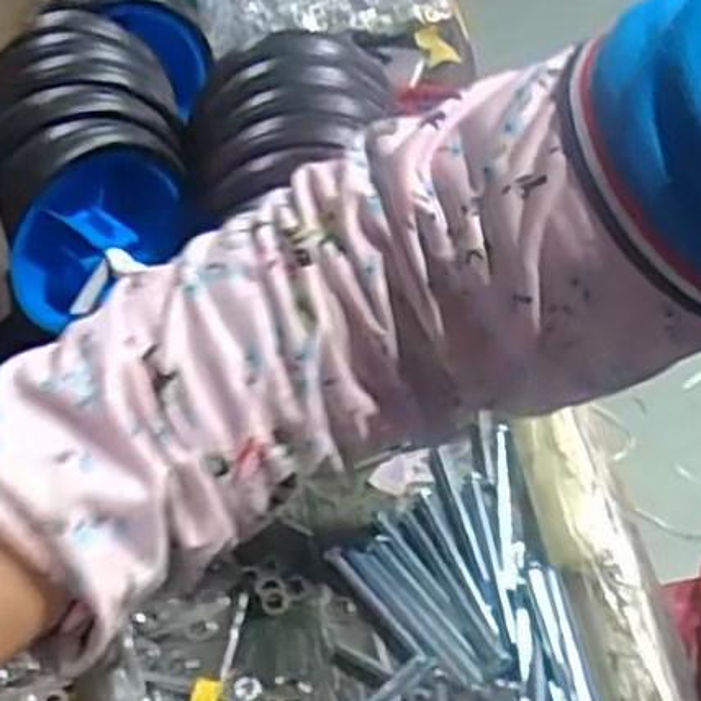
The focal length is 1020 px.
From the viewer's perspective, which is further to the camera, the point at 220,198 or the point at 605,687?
the point at 220,198

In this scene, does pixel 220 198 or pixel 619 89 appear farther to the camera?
pixel 220 198

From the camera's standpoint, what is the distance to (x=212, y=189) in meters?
0.54

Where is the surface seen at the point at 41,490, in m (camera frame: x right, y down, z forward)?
(-0.082, 0.037, 0.270)

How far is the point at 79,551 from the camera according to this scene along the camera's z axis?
27.1cm

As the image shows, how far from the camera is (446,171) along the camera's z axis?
30.0 cm

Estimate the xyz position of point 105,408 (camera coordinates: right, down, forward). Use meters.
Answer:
(-0.067, 0.016, 0.280)

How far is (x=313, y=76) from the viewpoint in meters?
0.58

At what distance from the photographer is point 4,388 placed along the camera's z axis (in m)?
0.29

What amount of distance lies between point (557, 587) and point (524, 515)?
0.142 ft

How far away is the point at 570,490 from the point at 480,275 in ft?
0.75

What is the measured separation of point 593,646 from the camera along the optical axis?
0.43 metres

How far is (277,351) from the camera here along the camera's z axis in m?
0.30

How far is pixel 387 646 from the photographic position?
1.497 ft

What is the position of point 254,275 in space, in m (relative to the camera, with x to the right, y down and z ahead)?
(-0.029, -0.022, 0.303)

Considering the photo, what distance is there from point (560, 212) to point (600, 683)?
0.23 metres

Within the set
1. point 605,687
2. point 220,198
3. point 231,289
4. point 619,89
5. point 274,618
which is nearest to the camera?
point 619,89

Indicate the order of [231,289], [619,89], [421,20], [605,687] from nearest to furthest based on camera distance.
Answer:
[619,89], [231,289], [605,687], [421,20]

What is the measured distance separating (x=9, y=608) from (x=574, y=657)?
0.25 meters

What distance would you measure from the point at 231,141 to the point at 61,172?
9.4cm

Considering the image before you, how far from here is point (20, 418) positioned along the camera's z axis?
0.927ft

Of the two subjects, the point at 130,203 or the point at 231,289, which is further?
the point at 130,203

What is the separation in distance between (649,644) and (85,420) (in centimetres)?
26.1
